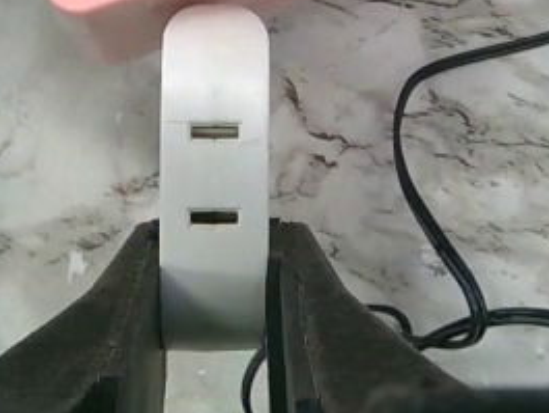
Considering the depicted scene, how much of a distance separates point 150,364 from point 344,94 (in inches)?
4.76

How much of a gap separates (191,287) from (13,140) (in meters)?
0.14

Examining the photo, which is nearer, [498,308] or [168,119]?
[168,119]

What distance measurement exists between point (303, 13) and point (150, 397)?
0.14 m

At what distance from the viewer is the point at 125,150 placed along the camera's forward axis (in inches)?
9.30

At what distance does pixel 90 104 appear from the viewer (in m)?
0.24

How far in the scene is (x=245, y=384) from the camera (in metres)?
0.22

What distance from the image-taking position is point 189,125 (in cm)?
12.8

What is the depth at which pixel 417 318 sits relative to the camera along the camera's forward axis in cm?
20.7

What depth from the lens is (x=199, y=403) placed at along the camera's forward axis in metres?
0.22

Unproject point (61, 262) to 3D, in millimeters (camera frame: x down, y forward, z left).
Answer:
(16, 237, 62)

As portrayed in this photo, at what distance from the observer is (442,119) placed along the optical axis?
21.2cm

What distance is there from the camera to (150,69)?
0.24 metres

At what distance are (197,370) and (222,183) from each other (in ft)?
0.34

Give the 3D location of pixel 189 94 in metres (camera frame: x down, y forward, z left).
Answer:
(-0.018, 0.127, 0.013)

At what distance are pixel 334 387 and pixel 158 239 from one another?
6.4cm

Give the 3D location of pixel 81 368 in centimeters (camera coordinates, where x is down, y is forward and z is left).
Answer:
(1.7, 8.6, 2.0)

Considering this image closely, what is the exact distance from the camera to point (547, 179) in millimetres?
203

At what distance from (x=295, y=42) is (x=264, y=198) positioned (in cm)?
10.6
